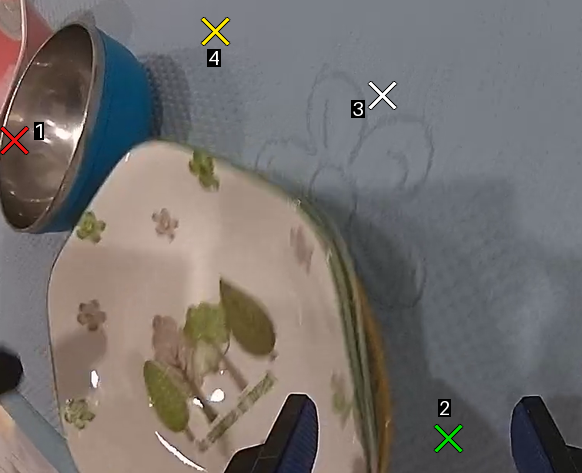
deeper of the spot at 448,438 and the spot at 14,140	the spot at 14,140
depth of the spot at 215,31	21.2 cm
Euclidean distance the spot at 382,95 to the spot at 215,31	10.0 cm
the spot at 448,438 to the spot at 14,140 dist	29.0 cm
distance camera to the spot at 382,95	15.8 cm
